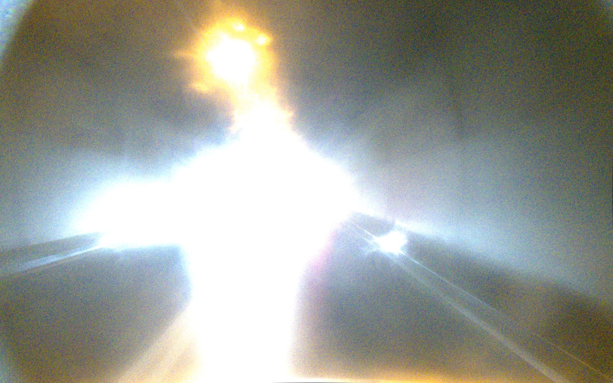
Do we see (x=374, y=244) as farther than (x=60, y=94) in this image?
Yes

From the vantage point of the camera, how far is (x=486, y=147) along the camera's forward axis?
1074 centimetres

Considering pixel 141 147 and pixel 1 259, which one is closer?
pixel 1 259

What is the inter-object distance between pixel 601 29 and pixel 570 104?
48.0 inches

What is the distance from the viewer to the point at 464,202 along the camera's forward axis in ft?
39.7

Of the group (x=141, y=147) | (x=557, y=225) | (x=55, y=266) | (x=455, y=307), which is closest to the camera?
(x=455, y=307)

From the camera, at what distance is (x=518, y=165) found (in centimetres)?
927

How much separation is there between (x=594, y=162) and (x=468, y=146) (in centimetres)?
508

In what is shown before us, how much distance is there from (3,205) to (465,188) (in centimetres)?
1047

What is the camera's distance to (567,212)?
299 inches

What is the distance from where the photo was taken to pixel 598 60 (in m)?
6.66

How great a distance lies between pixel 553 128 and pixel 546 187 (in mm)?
885

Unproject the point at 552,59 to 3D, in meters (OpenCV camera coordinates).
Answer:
(3.70, -1.88, 7.92)

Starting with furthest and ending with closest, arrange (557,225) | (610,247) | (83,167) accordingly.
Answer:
1. (83,167)
2. (557,225)
3. (610,247)

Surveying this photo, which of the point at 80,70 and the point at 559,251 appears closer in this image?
the point at 559,251

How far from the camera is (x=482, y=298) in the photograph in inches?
272

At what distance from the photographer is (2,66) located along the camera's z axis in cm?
1078

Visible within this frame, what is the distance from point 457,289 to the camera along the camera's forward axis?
793cm

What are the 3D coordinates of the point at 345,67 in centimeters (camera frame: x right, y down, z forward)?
(104, -352, 1573)

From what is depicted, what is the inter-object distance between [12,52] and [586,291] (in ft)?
37.5

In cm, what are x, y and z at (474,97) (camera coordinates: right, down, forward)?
(355, -187, 1120)

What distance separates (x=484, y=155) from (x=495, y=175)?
79 centimetres

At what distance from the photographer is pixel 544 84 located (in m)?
8.18
